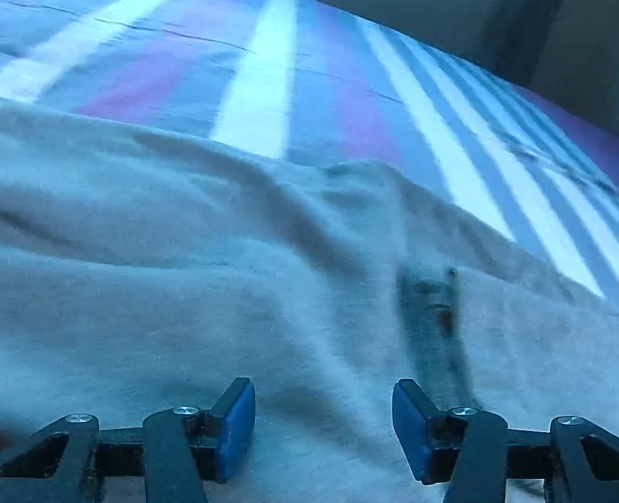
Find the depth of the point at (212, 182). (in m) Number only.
0.273

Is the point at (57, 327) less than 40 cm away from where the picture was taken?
Yep.

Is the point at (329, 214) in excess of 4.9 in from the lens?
Yep.

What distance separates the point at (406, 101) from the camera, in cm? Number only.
58.2

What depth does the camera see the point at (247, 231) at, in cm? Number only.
25.3

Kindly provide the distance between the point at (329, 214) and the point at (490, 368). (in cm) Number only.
12.7

